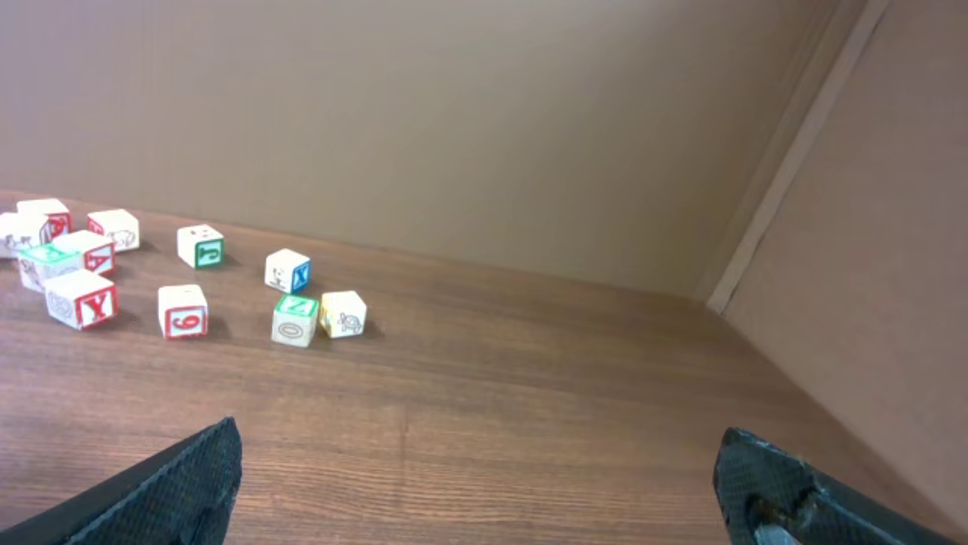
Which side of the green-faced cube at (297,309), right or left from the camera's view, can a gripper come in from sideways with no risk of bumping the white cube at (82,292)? right
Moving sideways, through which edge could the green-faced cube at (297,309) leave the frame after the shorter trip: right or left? left
